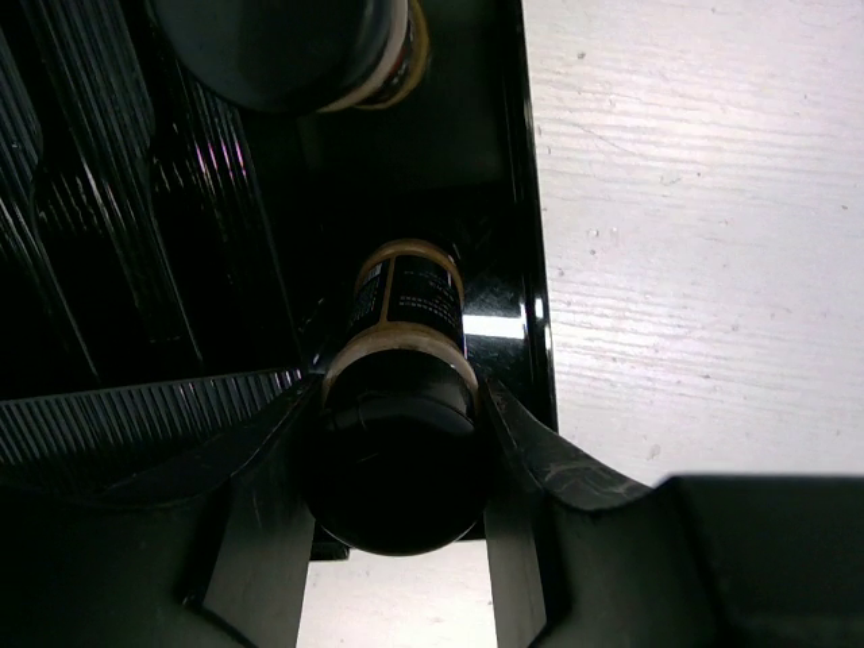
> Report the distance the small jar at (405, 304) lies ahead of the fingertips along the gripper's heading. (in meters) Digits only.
0.016
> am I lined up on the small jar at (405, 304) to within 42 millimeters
yes
